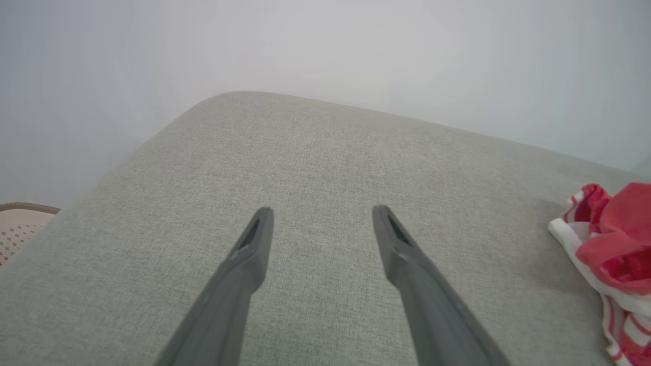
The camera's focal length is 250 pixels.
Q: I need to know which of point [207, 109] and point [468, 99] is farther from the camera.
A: point [468, 99]
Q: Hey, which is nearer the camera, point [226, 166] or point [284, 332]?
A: point [284, 332]
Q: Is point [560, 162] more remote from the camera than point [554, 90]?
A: No.
